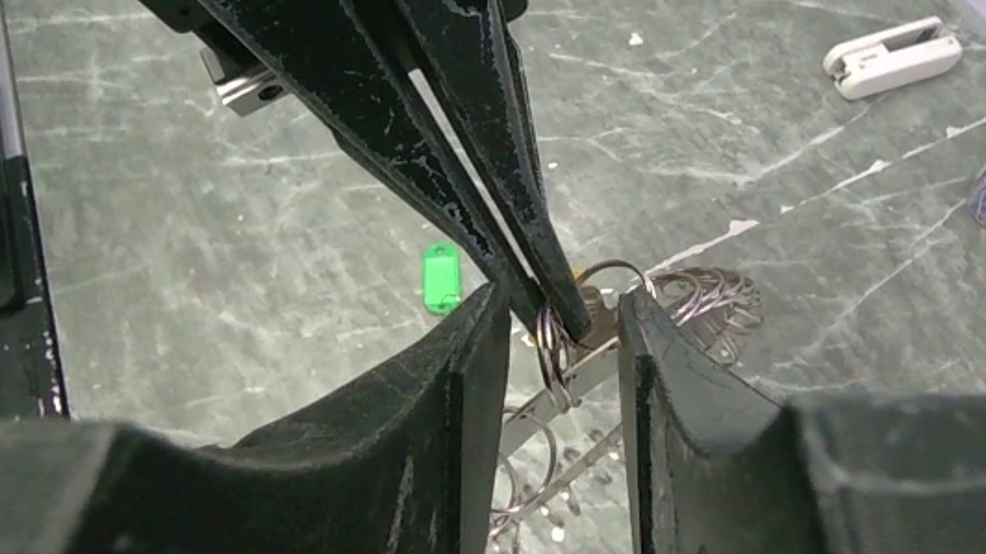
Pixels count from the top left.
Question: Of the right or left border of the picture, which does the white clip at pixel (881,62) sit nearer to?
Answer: Right

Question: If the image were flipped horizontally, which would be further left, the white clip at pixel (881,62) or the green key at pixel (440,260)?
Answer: The white clip

